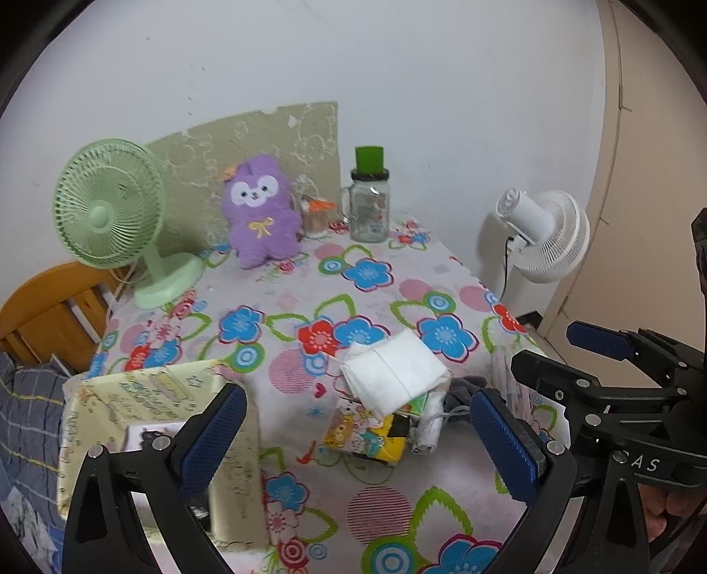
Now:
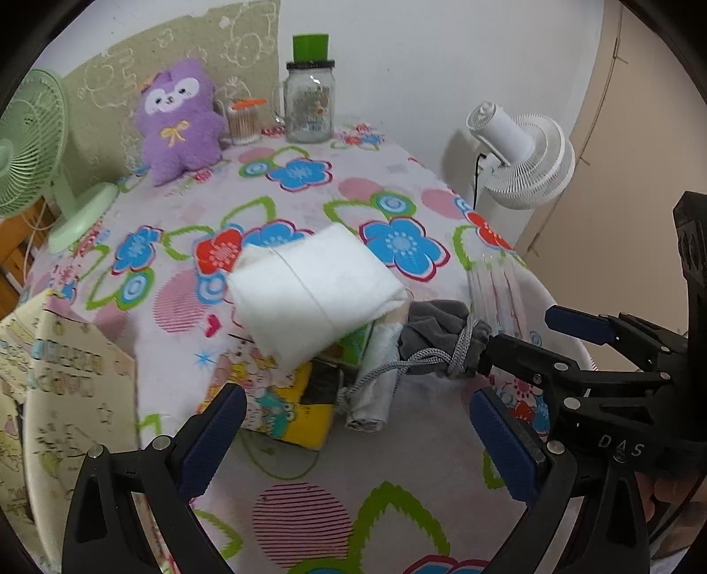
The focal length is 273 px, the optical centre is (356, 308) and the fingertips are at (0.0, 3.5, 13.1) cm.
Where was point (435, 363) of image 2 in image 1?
[465, 414]
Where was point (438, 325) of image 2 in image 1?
[468, 392]
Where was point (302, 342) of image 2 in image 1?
[391, 403]
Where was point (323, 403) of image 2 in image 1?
[401, 436]
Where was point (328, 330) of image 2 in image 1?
[405, 395]
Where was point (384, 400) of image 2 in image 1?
[434, 435]
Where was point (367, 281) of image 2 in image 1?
[427, 367]
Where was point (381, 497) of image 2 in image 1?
[430, 496]
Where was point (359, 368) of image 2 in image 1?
[421, 417]
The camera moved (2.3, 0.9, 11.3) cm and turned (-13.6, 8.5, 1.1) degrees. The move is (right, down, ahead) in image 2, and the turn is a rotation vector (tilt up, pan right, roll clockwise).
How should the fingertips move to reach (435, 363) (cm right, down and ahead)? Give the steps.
Match in image 1: (465, 414)
Lens distortion: too large to triangulate
Depth ≈ 15.1 cm
Right of the camera ≈ 4.6 cm
Down from the camera ≈ 3.2 cm
From the fingertips = (right, down, depth) − fingertips = (4.6, 3.2, 15.1) − (0.0, 3.5, 13.1) = (4.6, -0.3, 2.0) cm
Between the fingers? no
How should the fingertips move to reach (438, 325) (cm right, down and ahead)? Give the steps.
Match in image 1: (468, 392)
Lens distortion: too large to triangulate
Depth ≈ 15.9 cm
Right of the camera ≈ 5.0 cm
Down from the camera ≈ 1.0 cm
From the fingertips = (right, down, depth) − fingertips = (5.0, 1.0, 15.9) − (0.0, 3.5, 13.1) = (5.0, -2.5, 2.8) cm
Between the fingers? no
